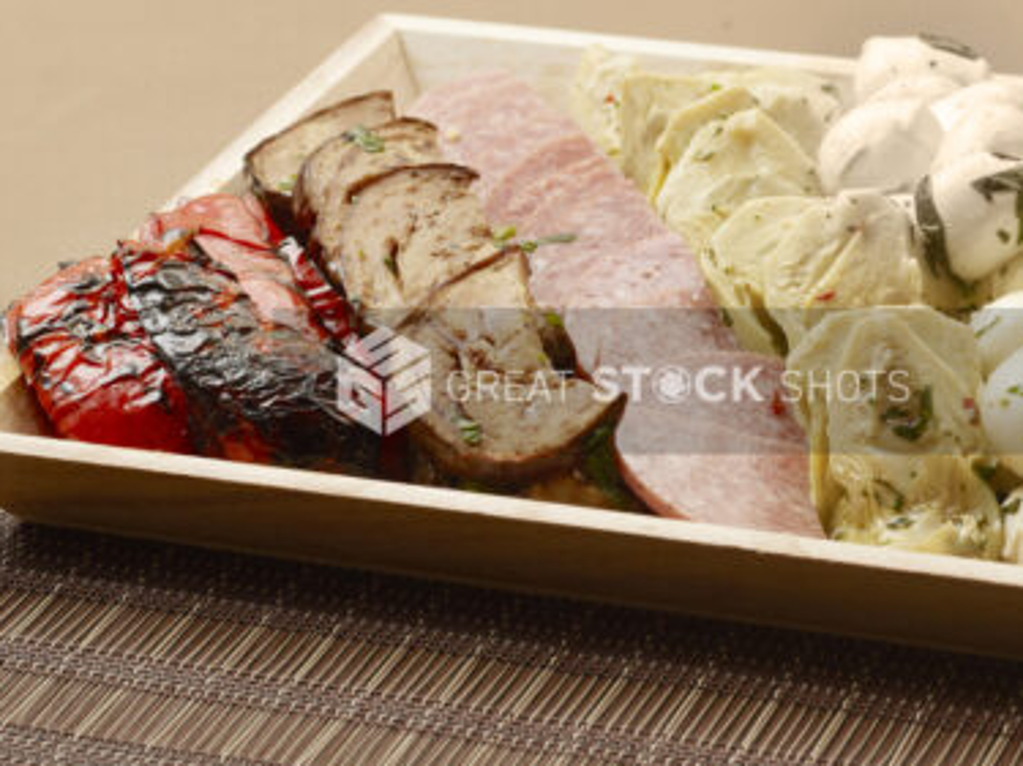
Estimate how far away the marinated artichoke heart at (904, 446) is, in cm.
212.3
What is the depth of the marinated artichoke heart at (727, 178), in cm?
242.8
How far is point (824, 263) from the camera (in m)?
2.24
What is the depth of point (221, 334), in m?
2.23
